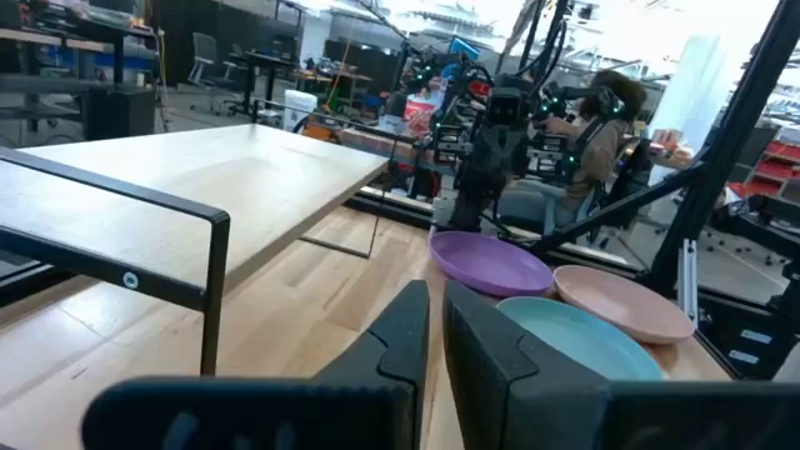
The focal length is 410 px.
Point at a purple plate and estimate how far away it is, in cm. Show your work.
Position in the image: (490, 264)
Edge pixels: (430, 244), (548, 287)
Apparent size = √((548 − 430)² + (287 − 244)²) = 126 px
True size ≈ 19.8 cm
Distance from the camera = focal length × true size / apparent size = 410 × 19.8 / 126 = 64.4 cm
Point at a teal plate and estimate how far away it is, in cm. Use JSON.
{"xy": [576, 333], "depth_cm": 53.5}
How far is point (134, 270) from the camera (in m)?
0.186
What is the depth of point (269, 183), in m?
0.341
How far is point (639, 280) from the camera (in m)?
0.769
